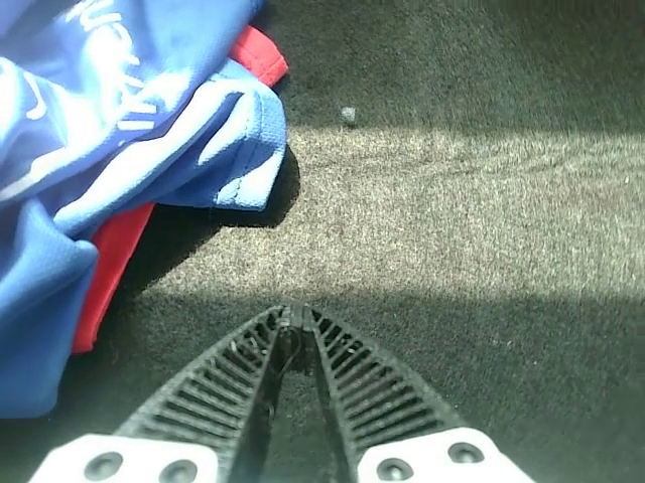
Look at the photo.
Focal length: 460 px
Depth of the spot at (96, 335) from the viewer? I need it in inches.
7
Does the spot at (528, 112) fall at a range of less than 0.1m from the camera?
no
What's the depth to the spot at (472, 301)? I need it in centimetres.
19
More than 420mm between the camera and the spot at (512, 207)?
no
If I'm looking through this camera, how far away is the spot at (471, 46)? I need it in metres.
0.24
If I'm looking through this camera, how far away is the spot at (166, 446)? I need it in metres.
0.08
